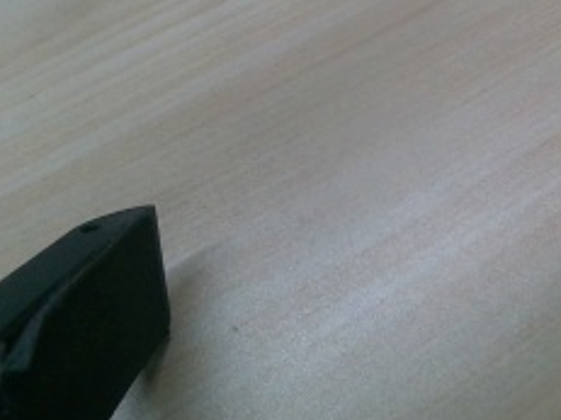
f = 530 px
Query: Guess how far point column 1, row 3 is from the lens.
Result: Around 5.8in.
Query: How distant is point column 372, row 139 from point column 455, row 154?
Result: Around 0.7in.
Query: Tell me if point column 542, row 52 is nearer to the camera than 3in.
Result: No.
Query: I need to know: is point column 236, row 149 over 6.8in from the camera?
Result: No.
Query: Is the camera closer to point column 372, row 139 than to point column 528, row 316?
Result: No.
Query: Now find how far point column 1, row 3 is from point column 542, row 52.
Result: Around 5.5in.
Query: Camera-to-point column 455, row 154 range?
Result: Around 4.4in.
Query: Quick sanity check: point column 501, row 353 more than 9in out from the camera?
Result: No.
